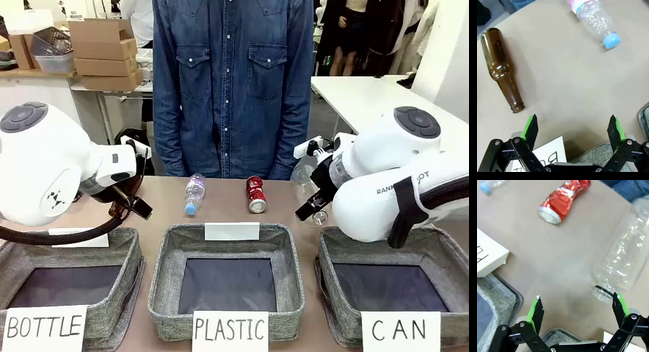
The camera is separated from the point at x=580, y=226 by 27 centimetres.
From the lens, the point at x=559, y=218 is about 24 centimetres away.
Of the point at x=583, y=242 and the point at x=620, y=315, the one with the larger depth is the point at x=583, y=242.
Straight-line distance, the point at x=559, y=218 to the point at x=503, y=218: 13 centimetres.
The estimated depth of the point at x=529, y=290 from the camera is 25 centimetres.
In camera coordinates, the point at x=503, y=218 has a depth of 26 centimetres.
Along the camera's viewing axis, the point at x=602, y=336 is 24 centimetres out.
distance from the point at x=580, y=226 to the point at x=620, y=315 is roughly 21 centimetres
